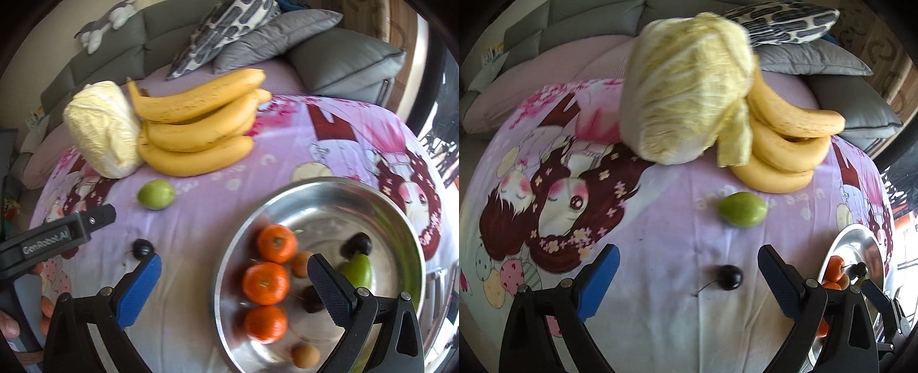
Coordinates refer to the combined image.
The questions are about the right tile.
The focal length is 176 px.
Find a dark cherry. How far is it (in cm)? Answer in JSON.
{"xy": [731, 277], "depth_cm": 15.4}
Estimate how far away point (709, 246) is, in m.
0.18
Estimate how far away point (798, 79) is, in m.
0.37
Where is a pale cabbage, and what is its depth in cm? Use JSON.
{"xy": [686, 98], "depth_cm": 10.3}
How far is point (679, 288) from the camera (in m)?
0.16
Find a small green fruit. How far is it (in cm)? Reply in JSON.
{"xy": [742, 210], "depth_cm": 17.1}
